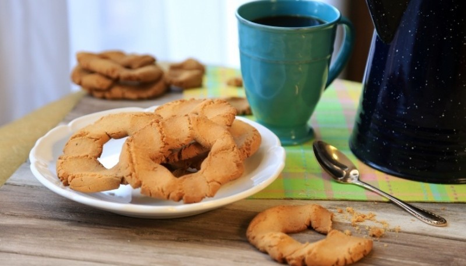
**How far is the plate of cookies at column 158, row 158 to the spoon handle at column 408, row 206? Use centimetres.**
18.9 cm.

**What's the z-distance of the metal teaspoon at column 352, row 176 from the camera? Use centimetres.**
70.4 cm.

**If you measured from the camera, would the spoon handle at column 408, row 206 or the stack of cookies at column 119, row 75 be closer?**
The spoon handle.

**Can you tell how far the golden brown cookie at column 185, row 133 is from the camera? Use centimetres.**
64.3 cm.

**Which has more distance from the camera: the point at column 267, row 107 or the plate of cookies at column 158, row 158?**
The point at column 267, row 107.

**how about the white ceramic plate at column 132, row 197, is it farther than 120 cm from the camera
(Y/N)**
N.

